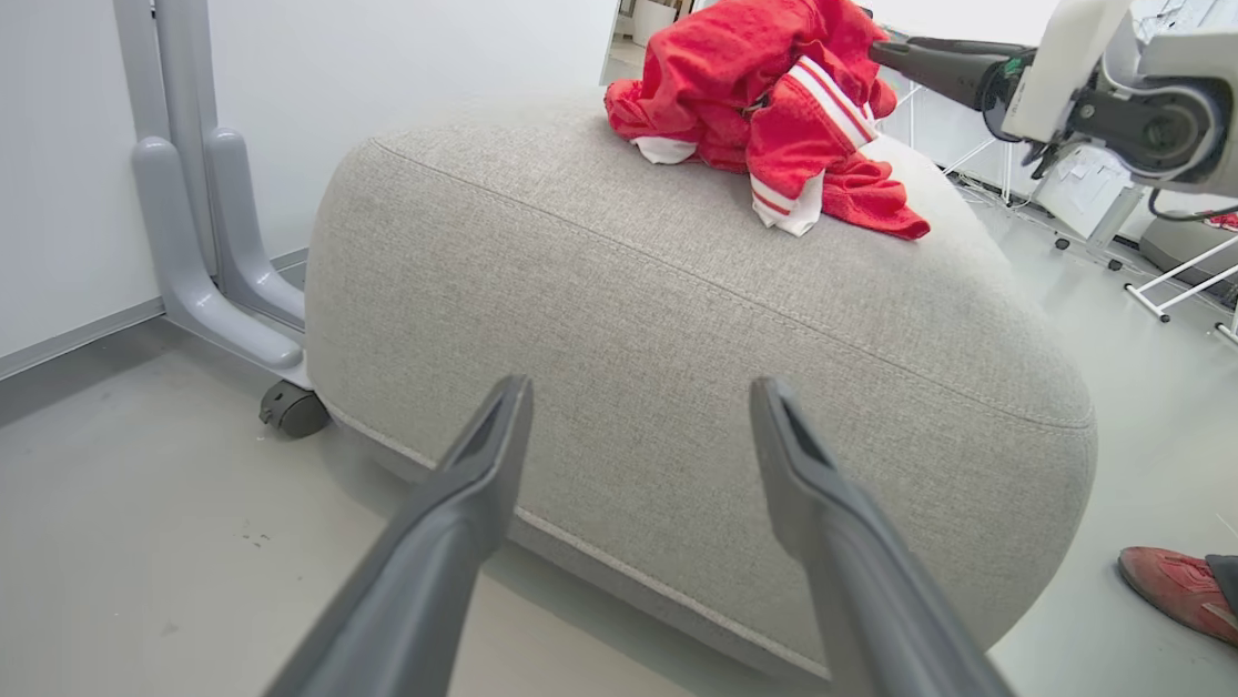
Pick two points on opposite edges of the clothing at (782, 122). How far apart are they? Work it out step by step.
Real size ≈ 17.3 cm
Edge pixels: (643, 154), (894, 97)
Size in pixels = sqrt((894 - 643)^2 + (154 - 97)^2) = 257 px
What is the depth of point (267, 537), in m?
0.426
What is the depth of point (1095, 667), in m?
0.558
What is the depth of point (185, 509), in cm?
41.9
